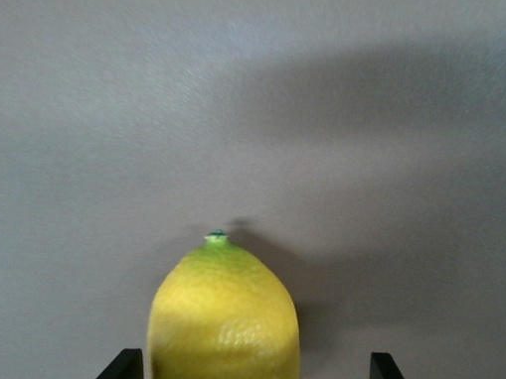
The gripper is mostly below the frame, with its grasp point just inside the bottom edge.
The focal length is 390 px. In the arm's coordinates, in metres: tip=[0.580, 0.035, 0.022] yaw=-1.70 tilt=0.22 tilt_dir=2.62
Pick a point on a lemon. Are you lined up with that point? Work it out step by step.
Lemon: at (224, 350)
Going straight down, the gripper lands at: (257, 370)
Gap right in the image ≈ -0.007 m
Gap up in the image ≈ 0.027 m
Image right, in the arm's axes = (cos(yaw), sin(yaw)) = (cos(-1.70), sin(-1.70)) = (-0.129, -0.992)
Image up, in the arm's axes = (-sin(yaw), cos(yaw)) = (0.992, -0.129)
Move = gap right × image right + gap up × image up = -0.007 × (-0.129, -0.992) + 0.027 × (0.992, -0.129) = (0.028, 0.003) m
Target = tip + move = (0.580, 0.035) + (0.028, 0.003) = (0.608, 0.038) m
Length of the move = √(0.028² + 0.003²) = 0.028 m
Lined up (within 0.02 m)? 0.028 ≥ 0.02, so no
